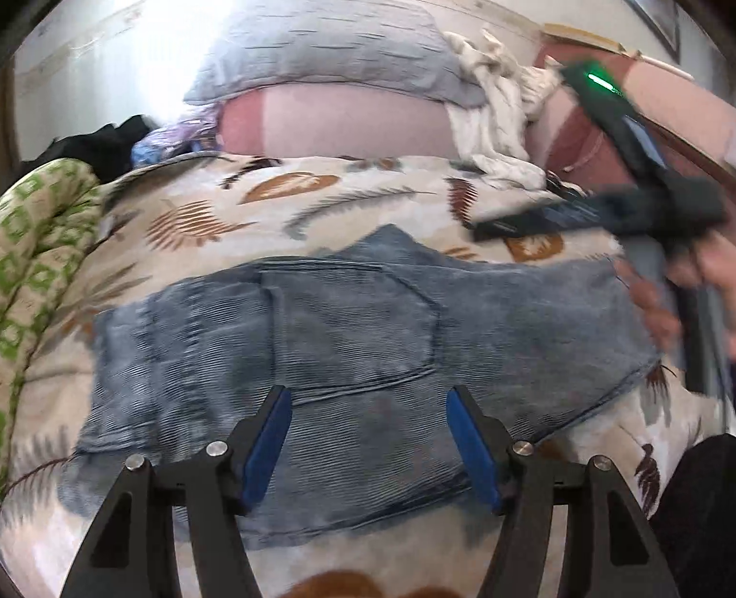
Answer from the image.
depth of the surface at (406,182) (centimetres): 49.1
the surface at (618,337) depth value (centimetres): 23.4
the surface at (261,163) depth beyond the surface at (171,207) (centimetres): 13.9
3D distance between the surface at (422,93) and the surface at (323,465) (centimetres): 69.3
the surface at (537,416) distance from viewpoint (centimetres): 15.7
the surface at (323,465) depth (centimetres): 12.1
